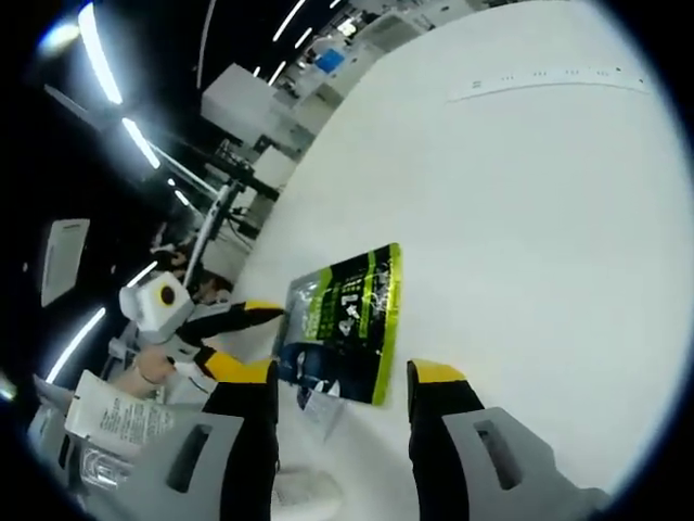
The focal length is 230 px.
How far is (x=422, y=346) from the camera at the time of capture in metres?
0.12

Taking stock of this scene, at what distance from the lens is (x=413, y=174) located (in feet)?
0.65

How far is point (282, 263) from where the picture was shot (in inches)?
13.34

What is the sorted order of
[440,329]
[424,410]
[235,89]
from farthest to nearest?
1. [235,89]
2. [440,329]
3. [424,410]

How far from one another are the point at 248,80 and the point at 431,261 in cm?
493.2

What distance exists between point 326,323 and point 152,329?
0.20 meters

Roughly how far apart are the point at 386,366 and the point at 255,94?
4.75 metres

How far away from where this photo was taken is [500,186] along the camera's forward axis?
0.402ft

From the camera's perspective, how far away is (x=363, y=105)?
415mm

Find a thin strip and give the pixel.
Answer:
(553,77)

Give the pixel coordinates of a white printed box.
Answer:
(108, 418)

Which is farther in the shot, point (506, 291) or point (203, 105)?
point (203, 105)

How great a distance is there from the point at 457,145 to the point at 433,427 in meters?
0.20

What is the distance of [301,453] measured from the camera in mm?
145

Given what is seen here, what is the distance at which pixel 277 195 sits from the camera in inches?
27.08

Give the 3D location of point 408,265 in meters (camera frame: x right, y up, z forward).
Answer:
(0.046, -0.003, 0.159)

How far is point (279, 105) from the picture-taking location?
3.40 metres

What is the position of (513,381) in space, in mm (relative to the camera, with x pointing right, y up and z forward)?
(80, -57, 75)

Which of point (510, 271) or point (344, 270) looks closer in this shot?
point (510, 271)
